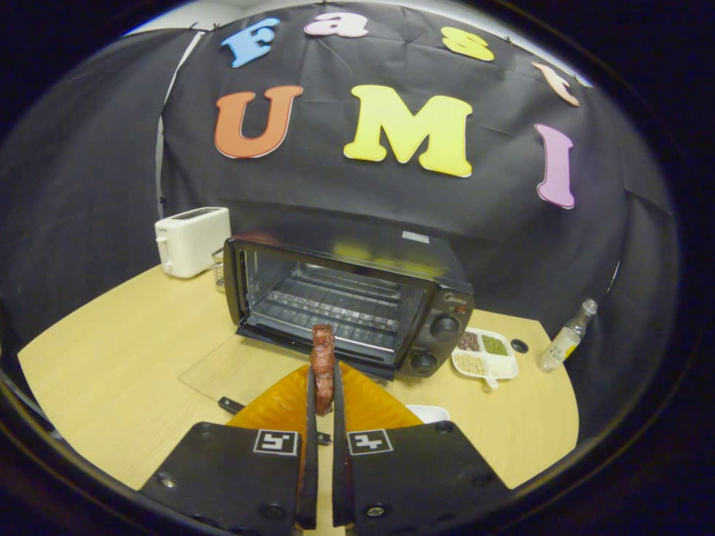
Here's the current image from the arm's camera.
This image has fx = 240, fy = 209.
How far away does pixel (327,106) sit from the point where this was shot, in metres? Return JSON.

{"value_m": 0.525}

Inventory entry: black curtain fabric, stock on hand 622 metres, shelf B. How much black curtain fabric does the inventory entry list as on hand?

The entry lists 622 metres of black curtain fabric on hand.

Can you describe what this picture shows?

A fisheye view shows a gripper holding a reddish-brown item before a black countertop oven on a light wooden table, with a white appliance, a bottle, a divided dish and colourful letters on a black curtain around it.

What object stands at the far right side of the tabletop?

A clear bottle

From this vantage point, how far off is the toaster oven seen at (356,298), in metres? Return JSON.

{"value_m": 0.470}

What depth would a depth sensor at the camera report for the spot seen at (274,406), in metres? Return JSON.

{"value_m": 0.086}

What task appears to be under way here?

A gripper is holding a piece of reddish-brown food in front of an open oven.

